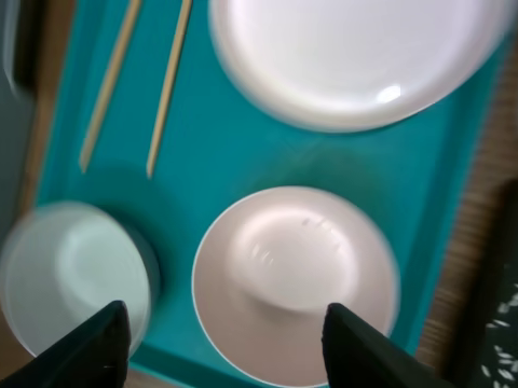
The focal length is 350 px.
Operator: The plate at (343, 64) is on the left or the right of the end effector? Use a full sentence.
Robot: Relative to my fingers, the plate at (343, 64) is on my right.
Operator: Would the tool's pointing direction hit within 30 millimeters of the tray at (235, 152)? Reply YES or NO.
Robot: YES
Operator: Teleop question: on the wrist feed, do I drive up or down to aim at the plate at (343, 64)? Use a full sentence.
Robot: To face the plate at (343, 64) head-on, the arm should shift in its camera frame up.
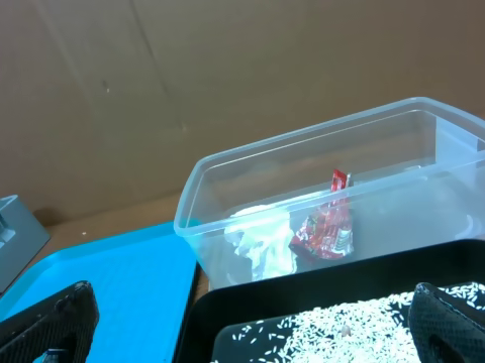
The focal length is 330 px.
Operator: The black tray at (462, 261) is on the left or the right of the end effector? Use a full sentence.
Robot: Relative to my fingers, the black tray is on my right.
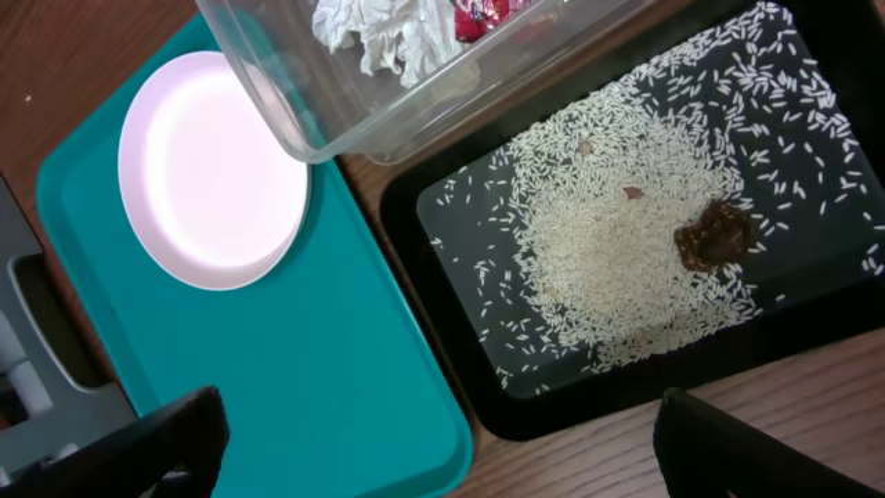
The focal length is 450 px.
Operator: The black tray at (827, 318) is on the left or the right of the end effector? Use a full sentence.
Robot: Relative to my fingers, the black tray is on my right.
